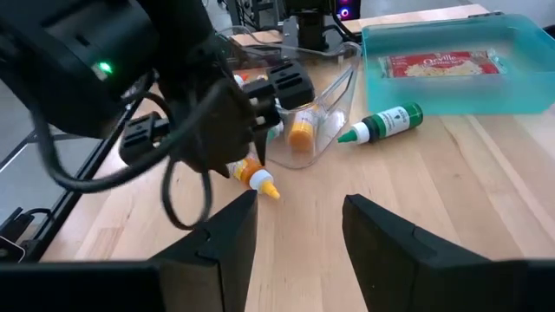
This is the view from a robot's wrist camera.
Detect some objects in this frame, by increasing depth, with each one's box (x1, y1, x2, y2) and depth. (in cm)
1. green glue bottle: [338, 102, 423, 144], 37.0 cm
2. clear plastic container: [362, 15, 555, 115], 44.2 cm

